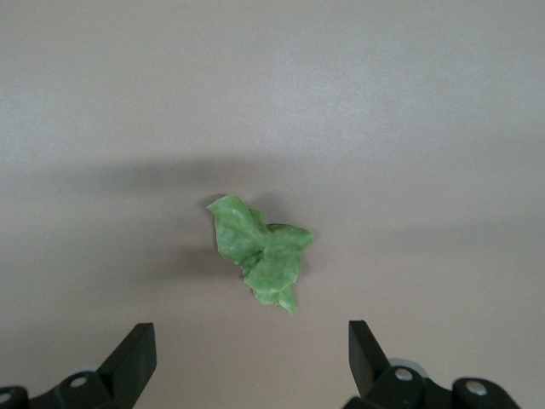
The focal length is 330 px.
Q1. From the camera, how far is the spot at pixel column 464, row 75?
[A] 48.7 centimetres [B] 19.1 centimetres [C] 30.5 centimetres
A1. [C]

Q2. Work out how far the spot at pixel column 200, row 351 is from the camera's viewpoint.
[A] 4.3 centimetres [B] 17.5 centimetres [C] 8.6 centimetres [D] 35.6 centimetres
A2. [D]

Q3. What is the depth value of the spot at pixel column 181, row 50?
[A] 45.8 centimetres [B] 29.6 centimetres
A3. [B]

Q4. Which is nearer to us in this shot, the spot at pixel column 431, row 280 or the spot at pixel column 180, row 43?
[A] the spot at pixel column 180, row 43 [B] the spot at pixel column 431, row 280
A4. [A]

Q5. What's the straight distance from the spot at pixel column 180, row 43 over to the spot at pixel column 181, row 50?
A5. 0.6 centimetres.

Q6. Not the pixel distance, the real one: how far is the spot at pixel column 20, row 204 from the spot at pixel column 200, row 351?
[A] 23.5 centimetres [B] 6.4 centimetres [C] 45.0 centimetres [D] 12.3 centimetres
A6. [A]

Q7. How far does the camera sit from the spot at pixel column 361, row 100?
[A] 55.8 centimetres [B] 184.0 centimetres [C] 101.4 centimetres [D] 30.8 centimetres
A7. [D]

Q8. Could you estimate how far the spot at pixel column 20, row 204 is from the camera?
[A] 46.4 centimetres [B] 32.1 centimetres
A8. [B]

